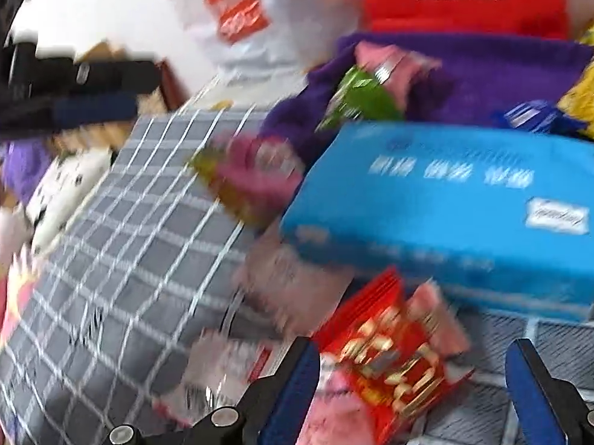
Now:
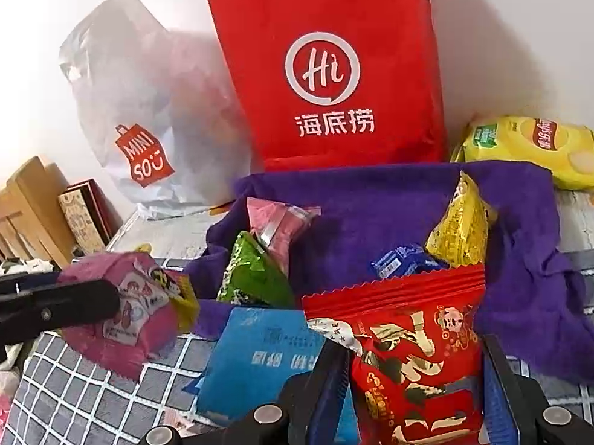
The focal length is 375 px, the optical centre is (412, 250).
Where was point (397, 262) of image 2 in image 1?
[532, 112]
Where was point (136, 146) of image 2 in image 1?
[229, 0]
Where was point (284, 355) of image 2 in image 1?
[418, 161]
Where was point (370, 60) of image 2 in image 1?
out of view
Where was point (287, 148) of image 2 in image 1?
[401, 10]
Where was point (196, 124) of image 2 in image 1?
out of view
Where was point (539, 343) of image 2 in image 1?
out of view
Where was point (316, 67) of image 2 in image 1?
out of view
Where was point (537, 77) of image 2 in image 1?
out of view
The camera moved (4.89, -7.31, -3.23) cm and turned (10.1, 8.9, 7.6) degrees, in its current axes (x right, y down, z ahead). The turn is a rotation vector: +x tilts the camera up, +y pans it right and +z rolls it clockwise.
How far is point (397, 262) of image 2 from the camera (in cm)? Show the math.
In image 1: (532, 112)
Lens distortion: too large to triangulate
Estimated depth ≈ 31.2 cm
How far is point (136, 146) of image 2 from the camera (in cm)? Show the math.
In image 1: (229, 0)
Lens distortion: too large to triangulate
Estimated depth ≈ 37.7 cm
